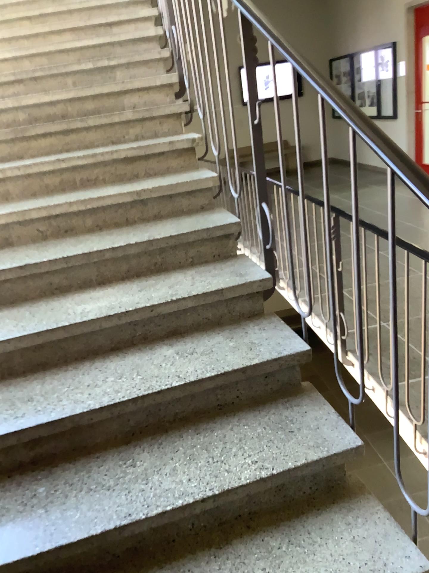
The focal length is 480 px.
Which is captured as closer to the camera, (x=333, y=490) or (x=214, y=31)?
(x=333, y=490)

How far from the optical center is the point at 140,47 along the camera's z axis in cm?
324

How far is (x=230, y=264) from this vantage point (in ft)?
6.64

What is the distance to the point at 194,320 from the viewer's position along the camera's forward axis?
1783 mm

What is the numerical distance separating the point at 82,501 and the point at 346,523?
71 cm

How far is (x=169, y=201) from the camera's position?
87.7 inches

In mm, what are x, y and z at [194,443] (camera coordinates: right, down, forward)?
(-57, 490, 1443)

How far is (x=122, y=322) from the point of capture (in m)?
1.71

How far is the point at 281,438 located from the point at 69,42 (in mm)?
3106

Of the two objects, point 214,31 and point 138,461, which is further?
point 214,31

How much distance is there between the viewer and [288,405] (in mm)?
1569

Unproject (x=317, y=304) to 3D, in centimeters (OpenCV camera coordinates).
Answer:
(71, 16, 327)

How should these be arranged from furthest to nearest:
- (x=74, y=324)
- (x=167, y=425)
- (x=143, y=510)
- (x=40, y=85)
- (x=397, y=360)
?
(x=40, y=85), (x=74, y=324), (x=167, y=425), (x=143, y=510), (x=397, y=360)

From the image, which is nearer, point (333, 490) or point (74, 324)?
point (333, 490)

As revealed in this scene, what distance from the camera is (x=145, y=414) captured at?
1507 mm

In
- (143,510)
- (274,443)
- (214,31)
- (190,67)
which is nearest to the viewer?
(143,510)

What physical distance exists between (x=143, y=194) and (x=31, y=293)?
67 cm

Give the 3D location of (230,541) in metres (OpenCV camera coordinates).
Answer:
(0.05, 0.70, 1.29)

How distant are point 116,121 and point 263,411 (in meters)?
1.85

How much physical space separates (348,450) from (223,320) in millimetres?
659

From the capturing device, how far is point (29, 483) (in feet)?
4.54

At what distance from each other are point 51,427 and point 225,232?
104 cm

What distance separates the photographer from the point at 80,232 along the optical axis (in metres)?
2.16
